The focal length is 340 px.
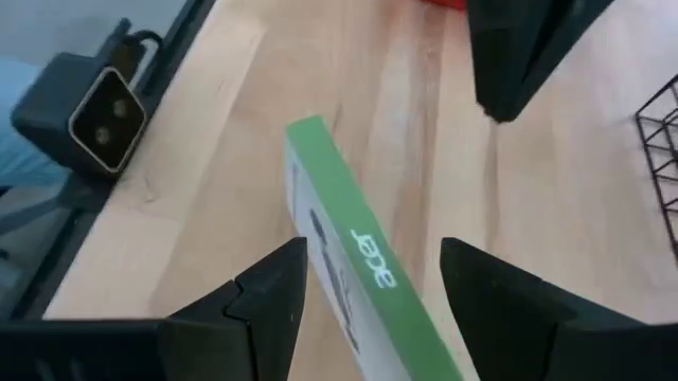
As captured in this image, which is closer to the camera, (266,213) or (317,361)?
(317,361)

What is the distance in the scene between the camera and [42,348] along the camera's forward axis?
0.04 m

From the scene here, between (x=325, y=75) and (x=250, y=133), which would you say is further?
(x=325, y=75)

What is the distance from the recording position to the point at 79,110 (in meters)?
0.15

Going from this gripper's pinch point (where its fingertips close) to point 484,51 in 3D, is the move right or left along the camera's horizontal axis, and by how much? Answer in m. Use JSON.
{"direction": "right", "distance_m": 0.044}

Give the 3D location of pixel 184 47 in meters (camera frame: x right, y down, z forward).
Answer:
(-0.109, -0.103, 0.242)

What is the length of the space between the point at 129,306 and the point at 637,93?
418mm

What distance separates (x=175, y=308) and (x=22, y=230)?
0.295ft

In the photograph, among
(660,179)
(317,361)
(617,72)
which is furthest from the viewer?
(617,72)

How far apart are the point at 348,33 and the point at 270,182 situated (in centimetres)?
14.4

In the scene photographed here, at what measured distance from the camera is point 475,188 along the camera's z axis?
0.766 feet

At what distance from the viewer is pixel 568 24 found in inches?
4.66

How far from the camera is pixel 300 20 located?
27.0cm

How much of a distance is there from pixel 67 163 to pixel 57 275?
5.7 cm

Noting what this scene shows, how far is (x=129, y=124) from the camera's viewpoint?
190 millimetres

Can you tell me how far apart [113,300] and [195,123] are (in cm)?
11.1

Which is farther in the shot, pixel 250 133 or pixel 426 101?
pixel 426 101

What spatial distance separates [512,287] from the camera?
2.80 inches

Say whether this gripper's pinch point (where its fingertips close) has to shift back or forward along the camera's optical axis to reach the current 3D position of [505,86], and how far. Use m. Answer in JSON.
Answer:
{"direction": "forward", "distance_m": 0.020}

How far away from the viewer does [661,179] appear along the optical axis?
0.870ft

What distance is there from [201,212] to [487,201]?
0.18 metres

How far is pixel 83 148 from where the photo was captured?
6.39 inches

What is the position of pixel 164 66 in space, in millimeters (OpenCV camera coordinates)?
(-119, -86, 232)

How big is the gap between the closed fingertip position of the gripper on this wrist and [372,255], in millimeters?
3

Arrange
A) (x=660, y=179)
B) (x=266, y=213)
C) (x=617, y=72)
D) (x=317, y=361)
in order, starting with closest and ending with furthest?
(x=317, y=361) → (x=266, y=213) → (x=660, y=179) → (x=617, y=72)

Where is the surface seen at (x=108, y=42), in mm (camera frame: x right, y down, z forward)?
(-124, -81, 183)

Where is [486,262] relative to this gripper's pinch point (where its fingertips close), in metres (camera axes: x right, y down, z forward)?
(0.026, -0.001, -0.024)
